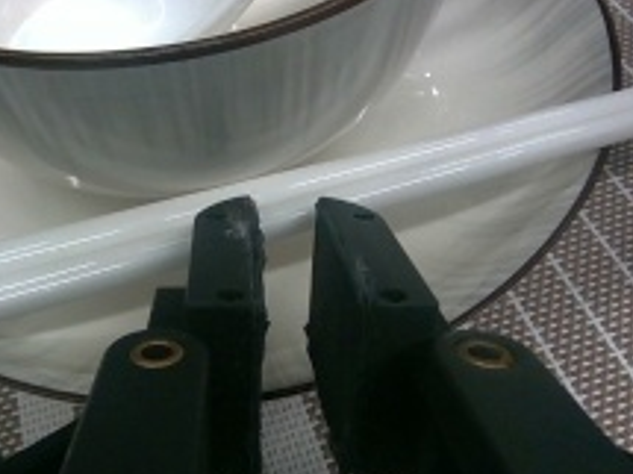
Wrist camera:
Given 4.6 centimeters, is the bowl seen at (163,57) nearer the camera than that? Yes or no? no
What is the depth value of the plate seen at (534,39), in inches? about 6.3 inches
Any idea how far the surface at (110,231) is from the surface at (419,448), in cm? about 5.4 centimeters
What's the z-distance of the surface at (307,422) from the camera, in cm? about 12.7 centimeters
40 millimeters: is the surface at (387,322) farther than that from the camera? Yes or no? yes
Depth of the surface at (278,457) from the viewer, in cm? about 12.3 centimeters
